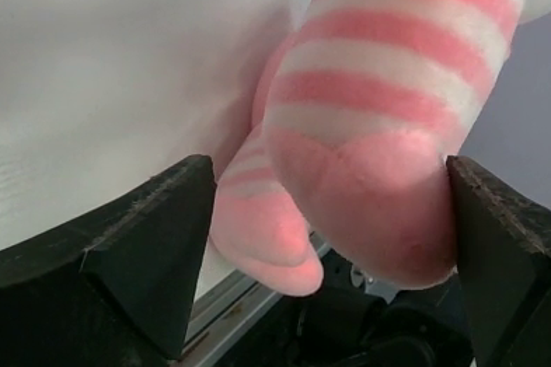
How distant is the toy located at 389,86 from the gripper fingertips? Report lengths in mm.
Roughly 32 mm.

